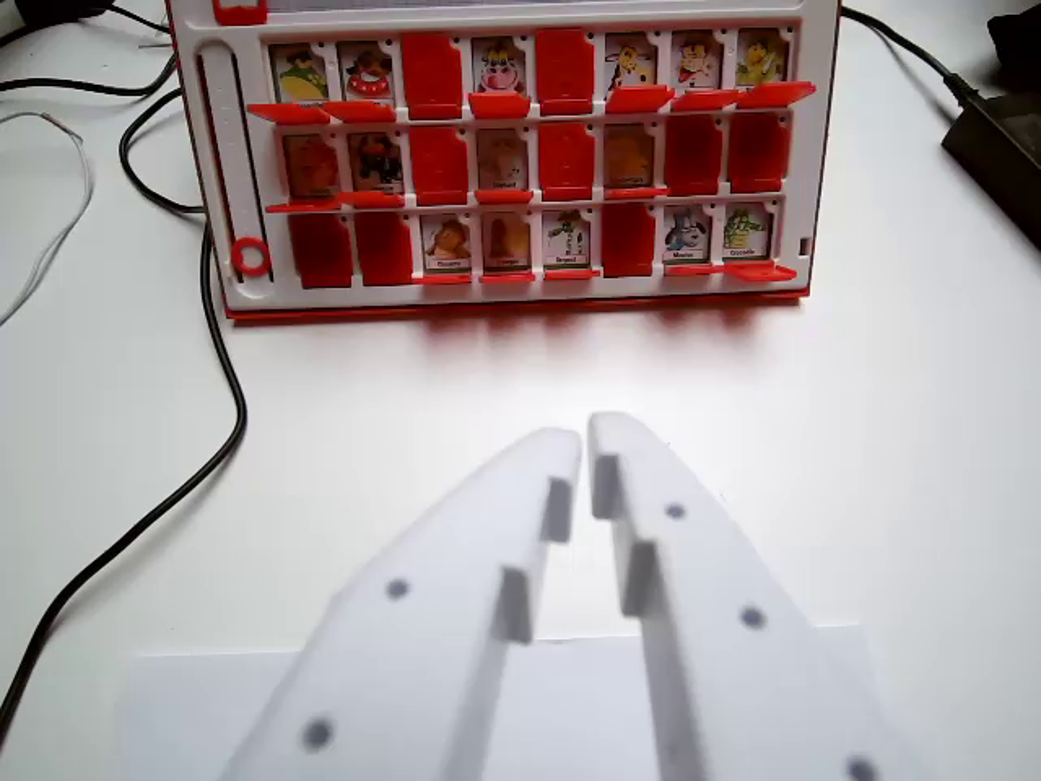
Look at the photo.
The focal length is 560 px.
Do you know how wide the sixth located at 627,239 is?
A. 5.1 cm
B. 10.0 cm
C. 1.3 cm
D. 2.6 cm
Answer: D
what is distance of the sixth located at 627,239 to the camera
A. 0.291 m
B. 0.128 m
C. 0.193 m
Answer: A
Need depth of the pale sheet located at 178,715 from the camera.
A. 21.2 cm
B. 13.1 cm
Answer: A
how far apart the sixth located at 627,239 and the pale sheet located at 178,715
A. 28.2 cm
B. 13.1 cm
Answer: A
